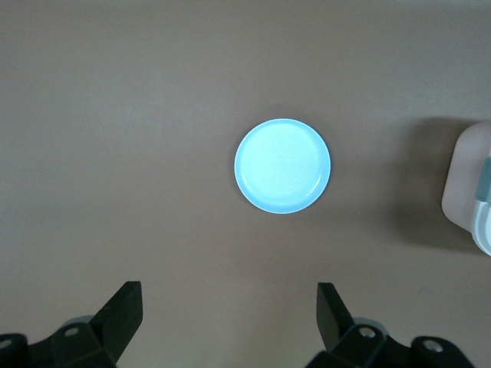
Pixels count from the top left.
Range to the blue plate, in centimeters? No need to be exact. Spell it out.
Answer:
Fifty-nine centimetres
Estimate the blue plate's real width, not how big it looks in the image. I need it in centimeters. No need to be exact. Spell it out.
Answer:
Nineteen centimetres
